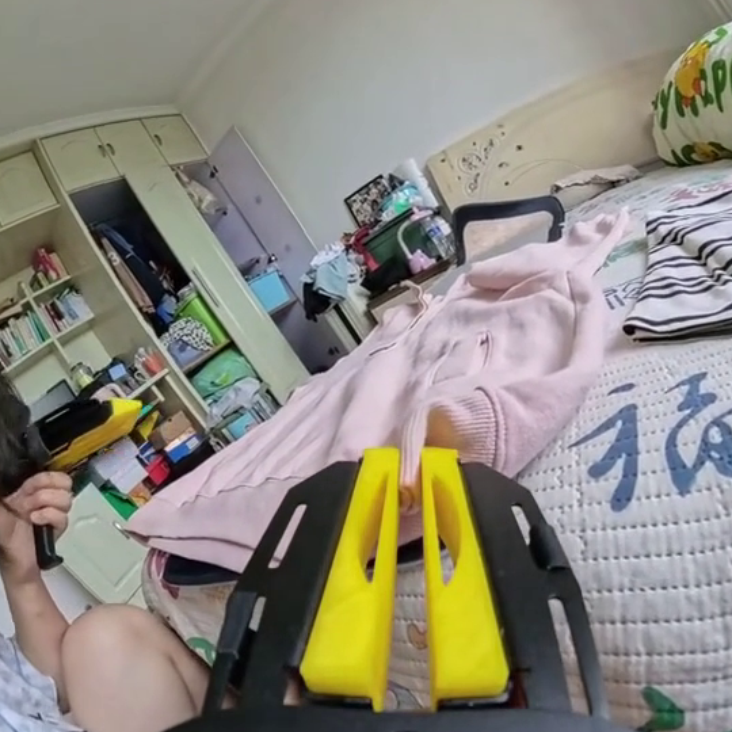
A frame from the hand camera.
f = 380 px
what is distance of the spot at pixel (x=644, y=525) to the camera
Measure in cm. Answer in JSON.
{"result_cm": 13.8}
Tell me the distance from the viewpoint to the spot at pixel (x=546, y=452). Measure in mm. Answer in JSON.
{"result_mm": 224}
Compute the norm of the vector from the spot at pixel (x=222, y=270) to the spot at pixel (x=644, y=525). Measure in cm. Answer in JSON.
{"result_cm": 319.6}
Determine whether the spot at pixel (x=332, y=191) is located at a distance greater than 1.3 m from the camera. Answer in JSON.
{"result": true}
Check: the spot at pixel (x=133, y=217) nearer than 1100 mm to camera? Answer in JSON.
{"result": false}
